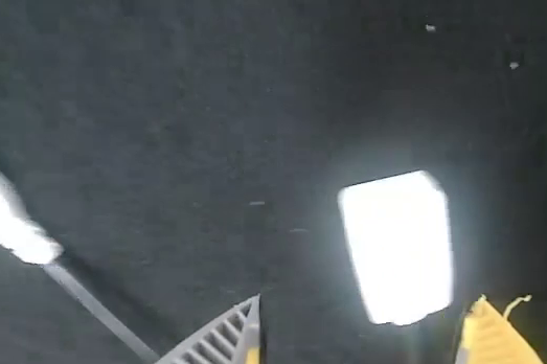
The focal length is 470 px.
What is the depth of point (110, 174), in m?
0.154
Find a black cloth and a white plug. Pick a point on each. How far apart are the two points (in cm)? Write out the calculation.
Black cloth: pixel (203, 105), depth ≈ 14.5 cm
White plug: pixel (395, 246), depth ≈ 17.1 cm
Offset in the image plane ≈ 7.6 cm
Depth offset = 17.1 - 14.5 = 2.6 cm
Straight-line distance = √(offset in the image plane² + depth offset²) = √(7.6² + 2.6²) = 8.0 cm
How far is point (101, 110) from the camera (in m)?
0.144
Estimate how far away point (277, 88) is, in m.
0.143
